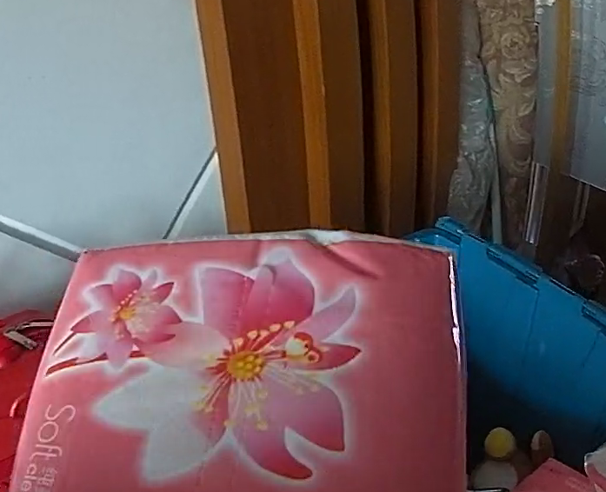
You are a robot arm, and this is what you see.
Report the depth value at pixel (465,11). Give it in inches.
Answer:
That's 38.4in.
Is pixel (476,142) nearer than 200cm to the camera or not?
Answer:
Yes.
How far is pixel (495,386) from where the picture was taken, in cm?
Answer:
Looks like 53.4cm.
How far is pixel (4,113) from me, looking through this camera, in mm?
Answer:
Around 583mm.
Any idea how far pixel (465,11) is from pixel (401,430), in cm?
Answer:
approx 108.2cm
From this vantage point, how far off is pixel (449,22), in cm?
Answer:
89.6cm from the camera.
